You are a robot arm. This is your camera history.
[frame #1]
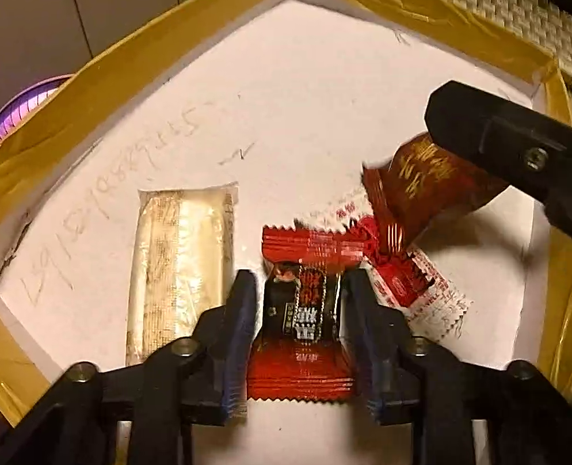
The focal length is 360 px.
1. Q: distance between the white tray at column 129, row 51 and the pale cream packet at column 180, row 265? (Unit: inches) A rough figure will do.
~4 inches
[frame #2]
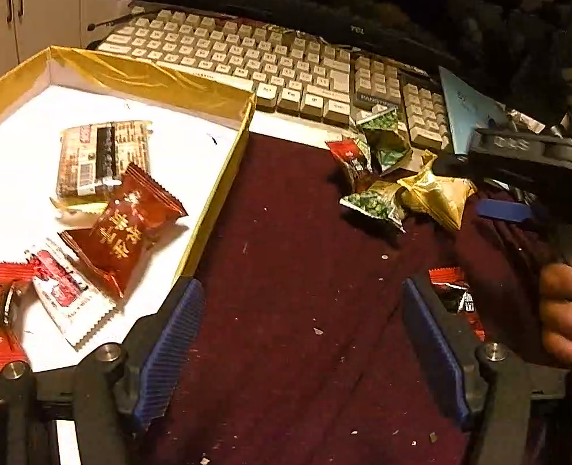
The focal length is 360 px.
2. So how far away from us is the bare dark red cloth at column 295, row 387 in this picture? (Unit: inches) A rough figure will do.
~7 inches
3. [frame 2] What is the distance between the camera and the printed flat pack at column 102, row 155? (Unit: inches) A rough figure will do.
~9 inches
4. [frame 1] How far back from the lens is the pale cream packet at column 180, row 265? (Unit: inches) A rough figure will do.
~5 inches
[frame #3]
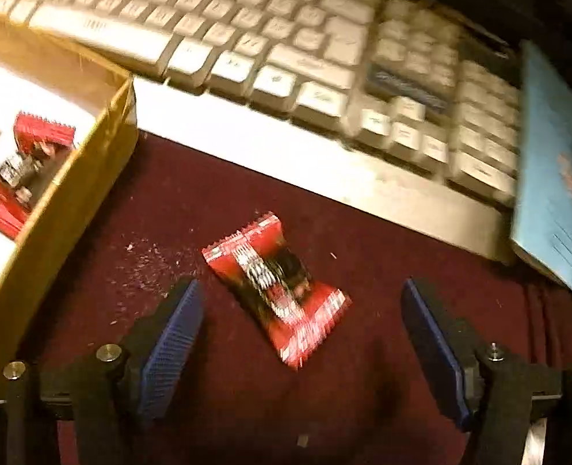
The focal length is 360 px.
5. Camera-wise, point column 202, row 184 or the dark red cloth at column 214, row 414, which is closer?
the dark red cloth at column 214, row 414
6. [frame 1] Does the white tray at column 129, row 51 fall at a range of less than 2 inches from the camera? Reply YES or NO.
NO
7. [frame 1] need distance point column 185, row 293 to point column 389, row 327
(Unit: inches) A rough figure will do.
~3 inches
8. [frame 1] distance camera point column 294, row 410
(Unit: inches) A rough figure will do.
~4 inches
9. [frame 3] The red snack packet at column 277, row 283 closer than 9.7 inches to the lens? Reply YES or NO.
YES
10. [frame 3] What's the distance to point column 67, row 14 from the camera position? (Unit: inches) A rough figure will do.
~6 inches
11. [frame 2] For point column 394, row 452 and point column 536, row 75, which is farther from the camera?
point column 536, row 75
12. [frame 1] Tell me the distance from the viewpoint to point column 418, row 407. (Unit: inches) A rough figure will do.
~3 inches
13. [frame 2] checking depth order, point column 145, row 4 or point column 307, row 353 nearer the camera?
point column 307, row 353
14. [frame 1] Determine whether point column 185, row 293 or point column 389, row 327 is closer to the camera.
point column 389, row 327
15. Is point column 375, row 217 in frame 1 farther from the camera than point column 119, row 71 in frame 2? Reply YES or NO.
NO
